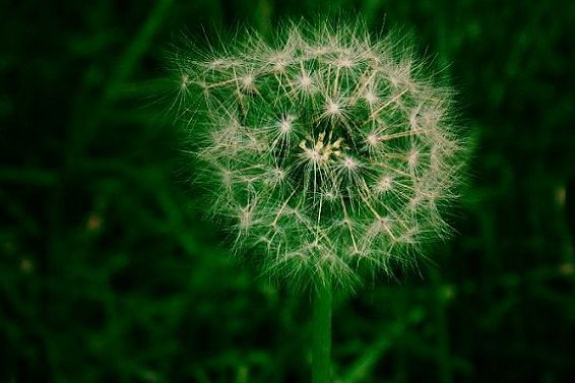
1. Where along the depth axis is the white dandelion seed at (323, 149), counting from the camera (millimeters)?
199 mm
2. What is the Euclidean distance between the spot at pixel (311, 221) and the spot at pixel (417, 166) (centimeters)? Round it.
2 cm
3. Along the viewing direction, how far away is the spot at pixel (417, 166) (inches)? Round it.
8 in
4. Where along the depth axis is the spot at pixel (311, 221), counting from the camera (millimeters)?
201 mm
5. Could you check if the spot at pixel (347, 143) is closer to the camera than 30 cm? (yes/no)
yes
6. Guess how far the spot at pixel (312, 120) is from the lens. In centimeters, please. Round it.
20 cm
